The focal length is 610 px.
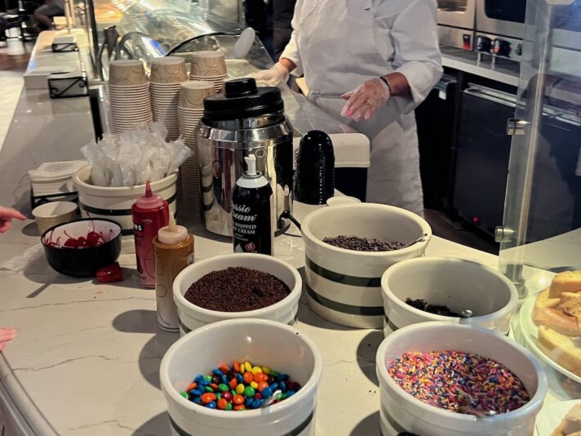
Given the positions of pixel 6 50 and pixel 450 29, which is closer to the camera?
pixel 450 29

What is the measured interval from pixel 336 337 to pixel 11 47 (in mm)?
11841

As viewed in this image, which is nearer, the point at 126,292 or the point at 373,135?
the point at 126,292

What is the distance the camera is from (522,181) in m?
1.07

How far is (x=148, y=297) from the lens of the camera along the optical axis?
1.21 metres

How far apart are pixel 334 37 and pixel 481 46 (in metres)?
1.39

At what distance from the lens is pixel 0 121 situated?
5.91 m

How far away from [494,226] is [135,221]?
247 cm

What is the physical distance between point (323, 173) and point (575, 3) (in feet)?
2.55

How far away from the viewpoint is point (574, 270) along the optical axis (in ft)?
3.00

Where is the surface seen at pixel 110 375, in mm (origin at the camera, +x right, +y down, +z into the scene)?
(-287, 250, 972)

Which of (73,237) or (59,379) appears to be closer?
(59,379)

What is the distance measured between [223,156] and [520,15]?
230cm

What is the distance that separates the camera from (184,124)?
156 centimetres

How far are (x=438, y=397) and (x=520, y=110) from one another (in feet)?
1.82

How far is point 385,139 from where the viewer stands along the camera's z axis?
7.53 feet

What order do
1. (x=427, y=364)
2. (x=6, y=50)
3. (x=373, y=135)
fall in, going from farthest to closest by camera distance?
(x=6, y=50) → (x=373, y=135) → (x=427, y=364)

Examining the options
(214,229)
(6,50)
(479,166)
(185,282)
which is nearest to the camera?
(185,282)

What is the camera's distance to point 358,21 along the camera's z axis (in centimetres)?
218

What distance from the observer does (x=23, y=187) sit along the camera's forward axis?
175cm

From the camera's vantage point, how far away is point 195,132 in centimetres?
146

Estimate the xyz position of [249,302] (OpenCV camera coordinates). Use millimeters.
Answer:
(-66, 134, 975)

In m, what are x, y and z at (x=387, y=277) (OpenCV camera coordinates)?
(0.16, 0.10, 1.00)
